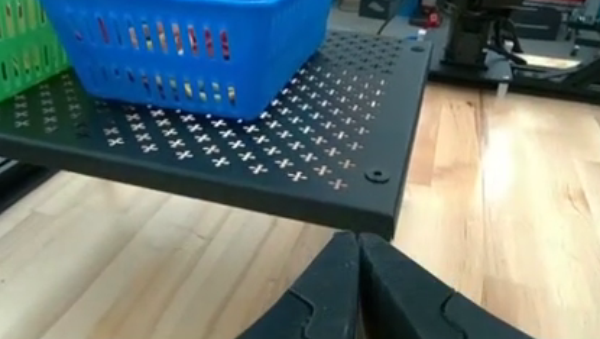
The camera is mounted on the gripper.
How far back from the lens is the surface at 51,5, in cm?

20.1 cm.

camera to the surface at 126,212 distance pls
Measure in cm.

The camera is 38.0 cm from the surface at 126,212.

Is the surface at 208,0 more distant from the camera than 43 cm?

No.

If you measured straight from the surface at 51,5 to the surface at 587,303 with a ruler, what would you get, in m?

~0.355 m

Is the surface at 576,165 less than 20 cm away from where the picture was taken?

No.

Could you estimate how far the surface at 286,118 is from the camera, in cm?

Its depth is about 22.4 cm.

